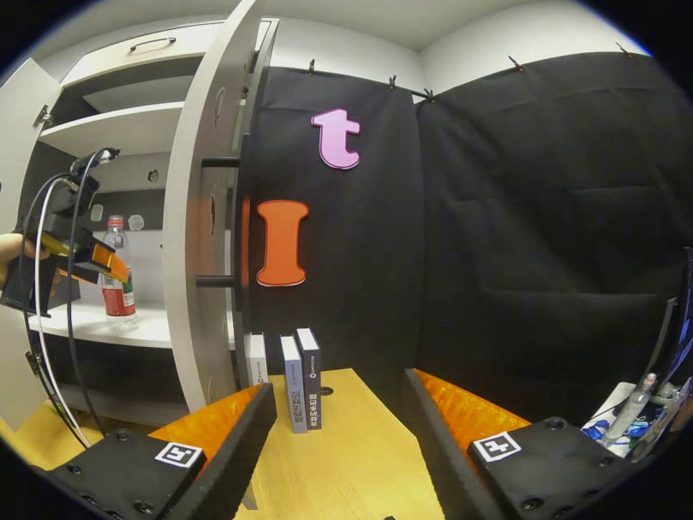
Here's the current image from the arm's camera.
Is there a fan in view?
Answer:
No.
Which of pixel x=355, y=218 and the wooden table located at x=338, y=473 is the camera farther from?
Answer:
pixel x=355, y=218
